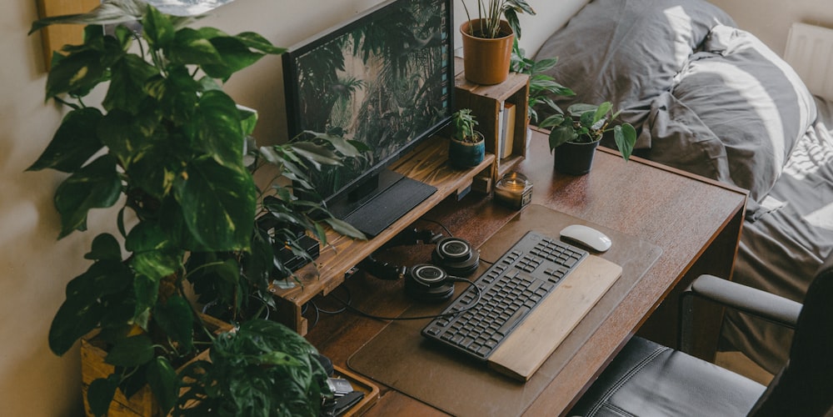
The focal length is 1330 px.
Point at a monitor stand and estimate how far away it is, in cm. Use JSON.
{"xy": [383, 203], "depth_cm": 272.8}
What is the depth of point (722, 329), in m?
3.281
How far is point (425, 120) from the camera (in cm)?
283.7
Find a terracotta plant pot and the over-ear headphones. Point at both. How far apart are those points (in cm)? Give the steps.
Terracotta plant pot: pixel (486, 54), depth ~ 287.6 cm
Over-ear headphones: pixel (427, 273), depth ~ 268.7 cm
Offset across the image ~ 48.2 cm
Depth offset = 287.6 - 268.7 = 18.9 cm
Distance = sqrt(offset across the image**2 + depth offset**2) = sqrt(48.2**2 + 18.9**2) = 51.8 cm
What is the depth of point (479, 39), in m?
2.857
